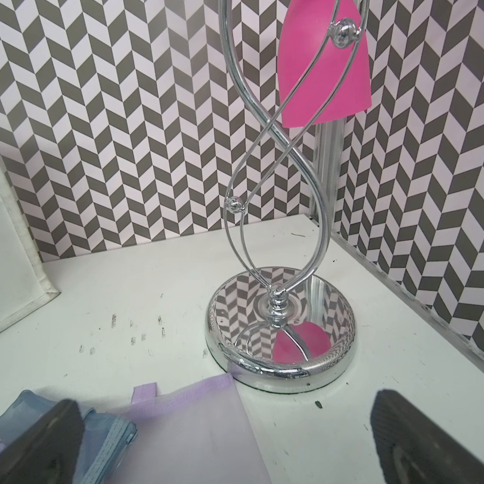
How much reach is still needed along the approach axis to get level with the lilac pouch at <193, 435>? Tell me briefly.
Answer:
Roughly 6.7 cm ahead of the tips.
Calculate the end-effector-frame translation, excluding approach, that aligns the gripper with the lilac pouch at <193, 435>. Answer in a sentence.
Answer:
The offset is 1.3 cm to the left and 11.7 cm down.
